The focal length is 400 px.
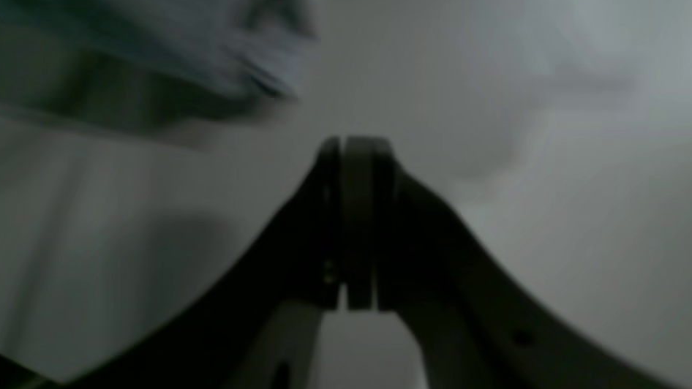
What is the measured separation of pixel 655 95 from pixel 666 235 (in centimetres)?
5.6

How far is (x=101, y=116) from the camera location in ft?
0.503

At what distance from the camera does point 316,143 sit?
152mm

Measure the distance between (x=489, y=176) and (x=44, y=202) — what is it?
0.169m

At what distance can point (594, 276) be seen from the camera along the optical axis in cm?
15.5

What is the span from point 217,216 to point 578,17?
0.156m

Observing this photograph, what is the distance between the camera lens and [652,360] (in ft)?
0.511

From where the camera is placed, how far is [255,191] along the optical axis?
15.4cm

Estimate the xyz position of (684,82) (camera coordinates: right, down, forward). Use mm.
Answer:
(131, -43, 147)

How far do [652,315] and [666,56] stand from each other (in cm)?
10.3

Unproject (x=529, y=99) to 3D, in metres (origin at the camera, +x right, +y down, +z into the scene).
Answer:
(0.070, -0.037, 0.150)

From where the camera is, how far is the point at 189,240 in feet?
0.511

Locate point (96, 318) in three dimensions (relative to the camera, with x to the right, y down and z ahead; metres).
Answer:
(-0.095, 0.048, 0.159)

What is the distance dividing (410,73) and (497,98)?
3.4 cm

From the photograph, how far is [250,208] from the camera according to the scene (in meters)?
0.154

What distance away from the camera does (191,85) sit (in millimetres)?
152

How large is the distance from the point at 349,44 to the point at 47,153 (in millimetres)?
119

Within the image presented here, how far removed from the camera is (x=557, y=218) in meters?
0.153
